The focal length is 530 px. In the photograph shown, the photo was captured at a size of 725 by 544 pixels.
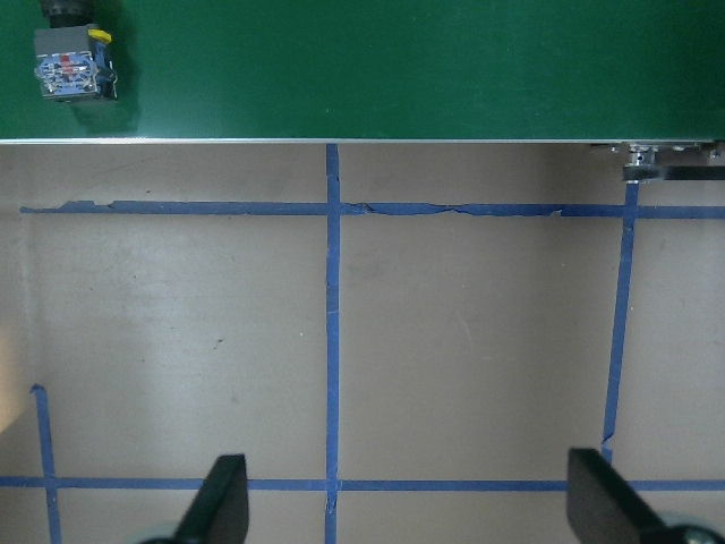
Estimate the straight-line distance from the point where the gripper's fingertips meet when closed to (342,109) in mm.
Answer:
241

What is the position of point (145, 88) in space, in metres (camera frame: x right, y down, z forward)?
(-0.140, -0.117, 0.336)

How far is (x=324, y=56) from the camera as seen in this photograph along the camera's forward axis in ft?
1.094

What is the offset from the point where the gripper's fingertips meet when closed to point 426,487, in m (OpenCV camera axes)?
(0.042, 0.131, 0.301)

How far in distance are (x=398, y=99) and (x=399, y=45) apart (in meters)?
0.033

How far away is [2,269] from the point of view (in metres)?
0.427

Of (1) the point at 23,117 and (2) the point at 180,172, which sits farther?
(2) the point at 180,172

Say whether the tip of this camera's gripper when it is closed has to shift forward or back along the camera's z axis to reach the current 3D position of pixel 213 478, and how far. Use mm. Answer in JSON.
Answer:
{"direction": "back", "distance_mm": 31}

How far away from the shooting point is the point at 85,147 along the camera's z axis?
16.16 inches

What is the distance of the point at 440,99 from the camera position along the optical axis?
33.7cm

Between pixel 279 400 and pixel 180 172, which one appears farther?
pixel 279 400

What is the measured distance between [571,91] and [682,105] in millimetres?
73

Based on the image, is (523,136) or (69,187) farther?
(69,187)

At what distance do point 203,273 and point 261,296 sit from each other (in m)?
0.050

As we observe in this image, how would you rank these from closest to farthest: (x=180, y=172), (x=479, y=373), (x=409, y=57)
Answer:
(x=409, y=57) < (x=180, y=172) < (x=479, y=373)

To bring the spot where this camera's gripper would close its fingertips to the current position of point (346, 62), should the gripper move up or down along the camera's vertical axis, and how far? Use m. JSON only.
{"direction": "up", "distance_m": 0.190}

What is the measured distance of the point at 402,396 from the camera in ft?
1.468

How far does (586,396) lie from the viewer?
1.471 feet

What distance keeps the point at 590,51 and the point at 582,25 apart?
0.017 m

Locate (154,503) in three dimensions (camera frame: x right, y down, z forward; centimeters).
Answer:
(-18.5, 20.4, 46.3)

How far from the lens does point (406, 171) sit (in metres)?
0.416

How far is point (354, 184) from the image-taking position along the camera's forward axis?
417mm

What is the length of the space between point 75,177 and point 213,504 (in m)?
0.377

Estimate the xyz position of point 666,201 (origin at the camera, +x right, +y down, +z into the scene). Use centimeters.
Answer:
(24.1, -5.7, 42.1)

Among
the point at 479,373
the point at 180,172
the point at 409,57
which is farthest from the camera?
the point at 479,373

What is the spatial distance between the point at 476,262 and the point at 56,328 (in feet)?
1.150

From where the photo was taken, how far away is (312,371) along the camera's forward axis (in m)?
0.443
